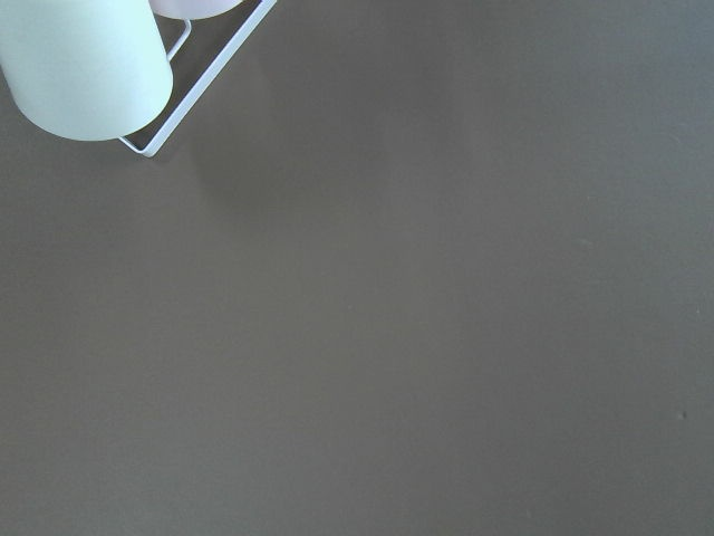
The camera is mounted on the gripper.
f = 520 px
**please estimate depth for pixel (652, 436)
In cm, please.**
Roughly 34.7 cm.

**So how far away from us is pixel (90, 411) in this picture? In cm, please.**
Roughly 34.2 cm.

**depth of pixel (379, 75)
In cm, please.**
Roughly 33.8 cm.

